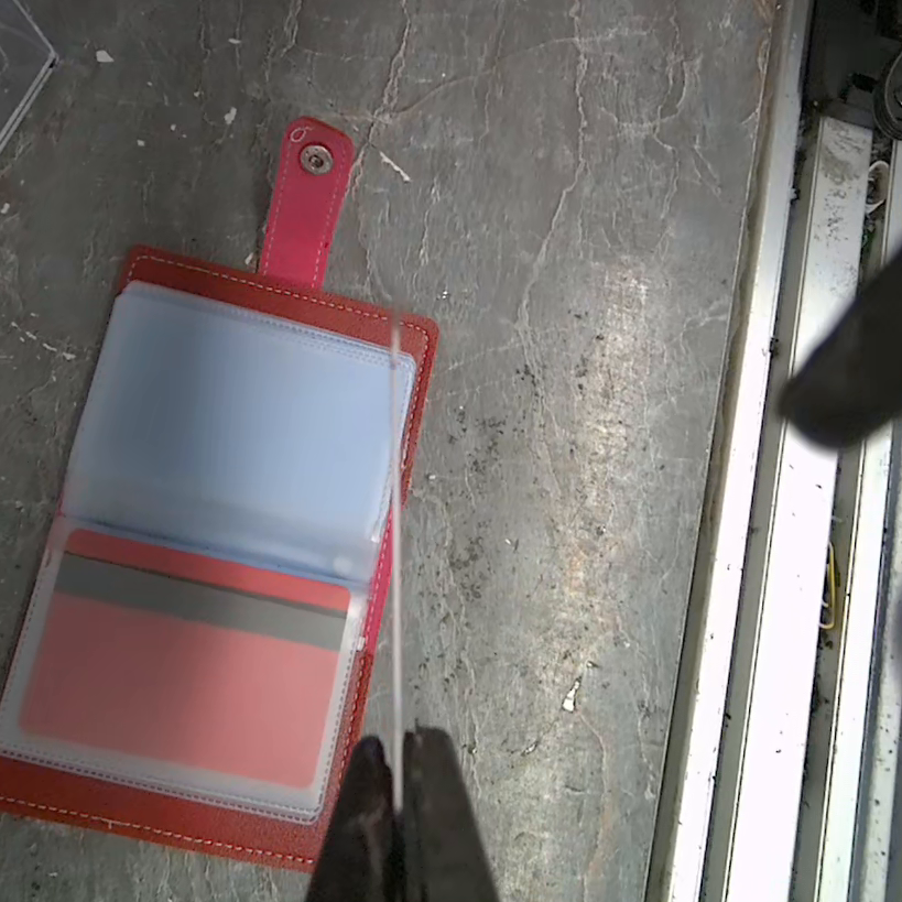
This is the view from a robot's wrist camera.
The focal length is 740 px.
Find the true width of the red card holder at pixel <150, 783>.
Answer:
Approximately 10.1 centimetres
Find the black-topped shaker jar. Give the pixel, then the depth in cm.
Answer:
Not found
